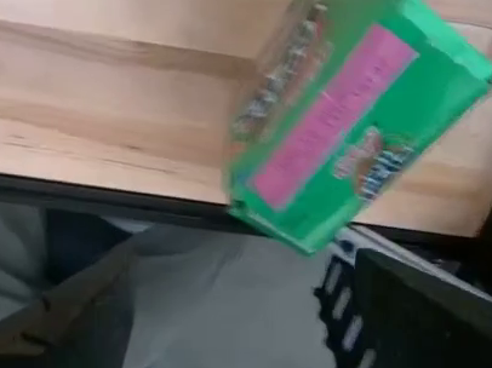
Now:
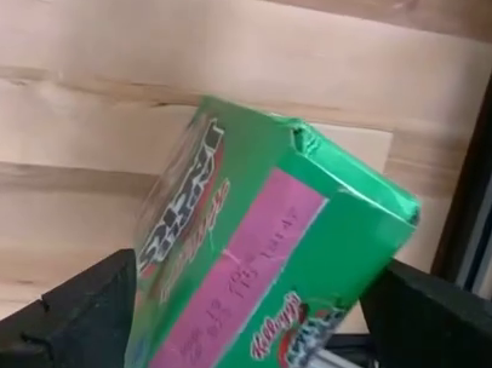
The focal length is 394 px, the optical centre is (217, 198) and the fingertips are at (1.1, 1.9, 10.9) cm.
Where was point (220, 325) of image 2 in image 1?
[312, 149]
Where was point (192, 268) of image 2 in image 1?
[293, 110]
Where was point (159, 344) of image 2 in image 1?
[259, 166]
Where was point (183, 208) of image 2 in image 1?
[283, 74]
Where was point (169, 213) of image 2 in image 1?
[268, 81]
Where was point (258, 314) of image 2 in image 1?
[345, 141]
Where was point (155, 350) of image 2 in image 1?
[255, 170]
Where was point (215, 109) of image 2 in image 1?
out of view
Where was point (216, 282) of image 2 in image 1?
[313, 116]
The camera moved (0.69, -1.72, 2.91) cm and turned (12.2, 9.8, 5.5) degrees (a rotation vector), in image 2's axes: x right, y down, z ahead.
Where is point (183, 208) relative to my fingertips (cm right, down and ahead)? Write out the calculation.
Same point in image 1: (283, 74)
Lens distortion: small
With the camera's turn undone = (283, 74) rotated by (-12.2, -9.8, -5.5) degrees = (206, 160)
Disparity in y = 160 - 208 = -48 px
Pixels from centre = 160 - 198 = -38 px
Depth = (focal length * move down - pixels from centre * move ahead) / disparity = (394 * (-1.72) - (-38) * 2.91) / (-48) = (-677.68 - (-110.58)) / (-48) = -567.1 / (-48) = 11.8 cm
Right of the camera = (x - centre x) * depth / focal length = (183 - 217) * 11.8 / 394 = -1.0 cm
Down from the camera = (y - centre y) * depth / focal length = (208 - 198) * 11.8 / 394 = 0.3 cm
From the fingertips = (right, down, depth) - fingertips = (-1.0, 0.3, 11.8) - (1.1, 1.9, 10.9) = (-2.1, -1.6, 0.9) cm
If I closed now, would that point be between the fingertips? maybe
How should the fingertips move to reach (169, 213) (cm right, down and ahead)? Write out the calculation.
Same point in image 1: (268, 81)
Lens distortion: small
With the camera's turn undone = (268, 81) rotated by (-12.2, -9.8, -5.5) degrees = (193, 168)
Disparity in y = 168 - 213 = -45 px
Pixels from centre = 168 - 198 = -30 px
Depth = (focal length * move down - pixels from centre * move ahead) / disparity = (394 * (-1.72) - (-30) * 2.91) / (-45) = (-677.68 - (-87.3)) / (-45) = -590.38 / (-45) = 13.1 cm
Right of the camera = (x - centre x) * depth / focal length = (169 - 217) * 13.1 / 394 = -1.6 cm
Down from the camera = (y - centre y) * depth / focal length = (213 - 198) * 13.1 / 394 = 0.5 cm
From the fingertips = (right, down, depth) - fingertips = (-1.6, 0.5, 13.1) - (1.1, 1.9, 10.9) = (-2.7, -1.4, 2.2) cm
If I closed now, would that point be between the fingertips? no
